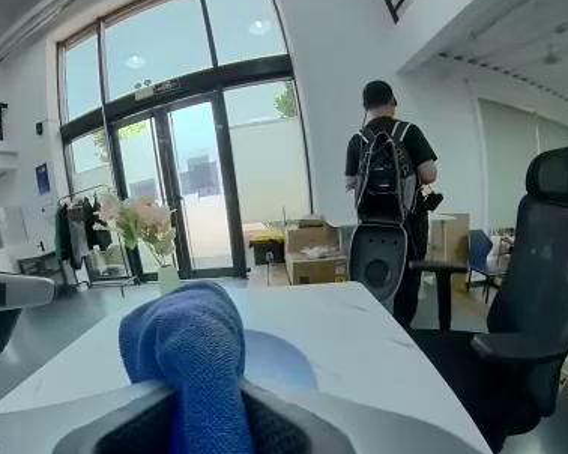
From the lens, the surface at (x=293, y=116) is about 9.2 feet away.
Relative to the camera, the surface at (x=289, y=245) sits at a depth of 7.5 feet.
Depth comparison of the surface at (x=202, y=250) and the surface at (x=304, y=226): the farther is the surface at (x=202, y=250).
Behind the surface at (x=86, y=375), at a greater camera distance, sits the surface at (x=142, y=164), by 8.0 feet.
